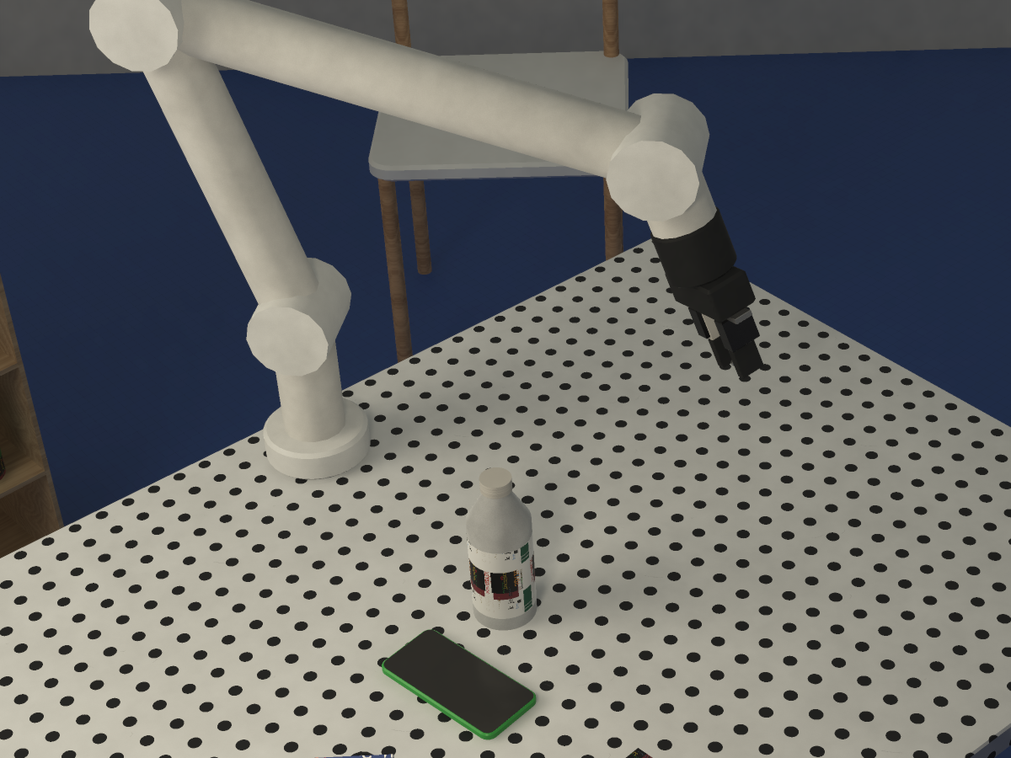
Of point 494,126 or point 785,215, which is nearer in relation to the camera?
point 494,126

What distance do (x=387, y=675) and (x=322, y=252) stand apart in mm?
2144

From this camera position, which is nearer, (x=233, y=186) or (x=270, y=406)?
(x=233, y=186)

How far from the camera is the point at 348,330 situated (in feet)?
11.685

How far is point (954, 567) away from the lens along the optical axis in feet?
5.969

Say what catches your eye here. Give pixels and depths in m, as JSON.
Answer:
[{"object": "bottle", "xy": [500, 554], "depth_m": 1.726}]

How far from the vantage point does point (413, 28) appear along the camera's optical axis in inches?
173.63

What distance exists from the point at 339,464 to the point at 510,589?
1.007ft

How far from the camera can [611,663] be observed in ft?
5.704

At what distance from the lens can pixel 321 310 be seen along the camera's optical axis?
1.885 metres

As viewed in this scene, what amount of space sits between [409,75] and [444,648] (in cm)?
53.4

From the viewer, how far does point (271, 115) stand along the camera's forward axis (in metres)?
4.293

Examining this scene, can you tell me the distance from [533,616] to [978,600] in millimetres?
423

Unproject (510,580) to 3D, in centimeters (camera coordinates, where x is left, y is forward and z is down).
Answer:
(-0.4, 174.6, 18.8)

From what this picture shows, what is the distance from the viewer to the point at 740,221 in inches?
149.74

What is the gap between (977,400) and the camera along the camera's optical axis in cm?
327.6

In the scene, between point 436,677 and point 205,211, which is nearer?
point 436,677

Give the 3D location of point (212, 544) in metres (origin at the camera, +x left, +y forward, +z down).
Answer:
(0.298, 1.908, 0.169)
